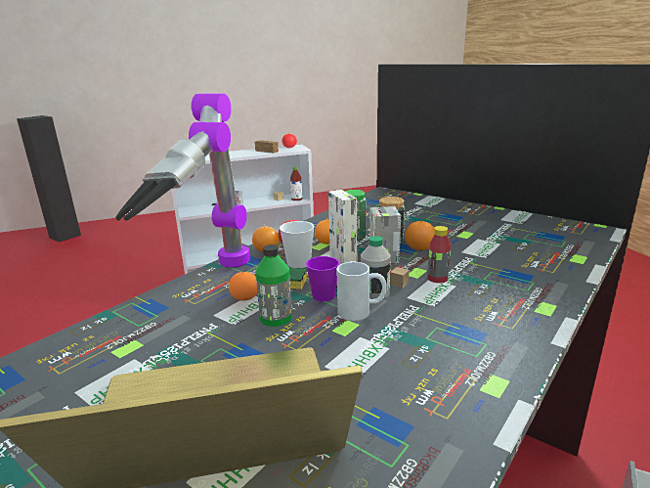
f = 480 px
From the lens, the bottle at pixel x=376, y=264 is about 103.5 cm away.
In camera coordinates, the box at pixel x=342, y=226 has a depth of 117.9 cm.
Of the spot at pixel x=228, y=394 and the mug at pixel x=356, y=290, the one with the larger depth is the mug at pixel x=356, y=290.
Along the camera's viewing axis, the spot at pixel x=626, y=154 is 134.7 cm out.
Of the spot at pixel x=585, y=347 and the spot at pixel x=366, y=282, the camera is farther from the spot at pixel x=585, y=347.
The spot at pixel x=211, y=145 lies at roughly 101.7 cm from the camera.
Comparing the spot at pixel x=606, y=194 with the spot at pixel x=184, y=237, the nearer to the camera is the spot at pixel x=606, y=194.
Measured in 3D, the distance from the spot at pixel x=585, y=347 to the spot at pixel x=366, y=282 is 103.9 cm.
